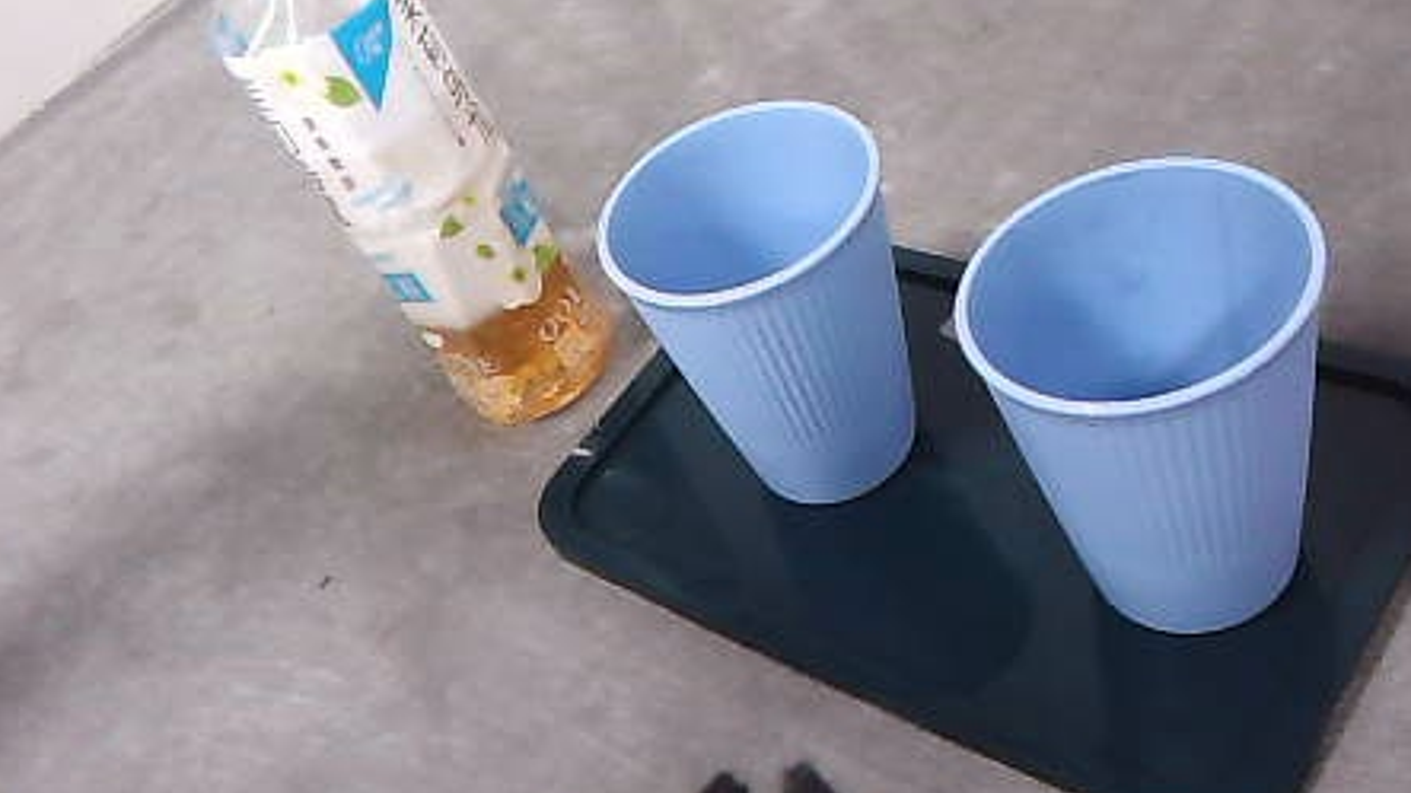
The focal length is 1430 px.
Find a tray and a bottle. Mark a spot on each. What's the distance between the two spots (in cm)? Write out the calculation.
Tray: pixel (934, 597), depth: about 42.8 cm
Bottle: pixel (332, 46), depth: about 42.0 cm
Difference in the image plane: about 23.9 cm
Depth difference = 42.8 - 42.0 = 0.8 cm
Distance = sqrt(difference in the image plane^2 + depth difference^2) = sqrt(23.9^2 + 0.8^2) = 23.9 cm
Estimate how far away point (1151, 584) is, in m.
0.372
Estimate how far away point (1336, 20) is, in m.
0.535
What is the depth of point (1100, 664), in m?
0.395
